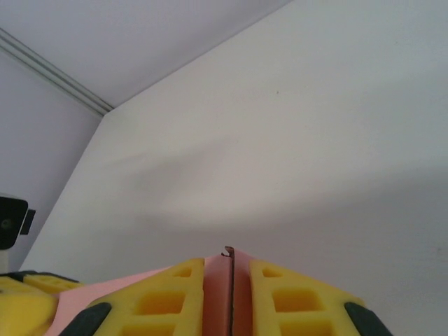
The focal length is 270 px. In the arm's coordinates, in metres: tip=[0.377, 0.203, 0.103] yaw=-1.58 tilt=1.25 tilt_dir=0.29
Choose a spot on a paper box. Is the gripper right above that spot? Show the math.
Paper box: pixel (217, 287)
Going straight down, the gripper lands at: (339, 312)
Error right in the picture ≈ 0.009 m (as if seen from straight overhead; perspective puts the point's pixel left of the landing spot)
Error up in the picture ≈ -0.010 m (as if seen from straight overhead; perspective puts the point's pixel above the landing spot)
Picture right, in the arm's axes = (cos(yaw), sin(yaw)) = (cos(-1.58), sin(-1.58)) = (-0.009, -1.000)
Picture up, in the arm's axes = (-sin(yaw), cos(yaw)) = (1.000, -0.009)
Move = error right × picture right + error up × picture up = 0.009 × (-0.009, -1.000) + (-0.010) × (1.000, -0.009) = (-0.010, -0.009) m
New position = tip + move = (0.377, 0.203) + (-0.010, -0.009) = (0.367, 0.194) m
Distance to move = √((-0.010)² + (-0.009)²) = 0.013 m
Lined up (within 0.02 m)? 0.013 < 0.02, so yes
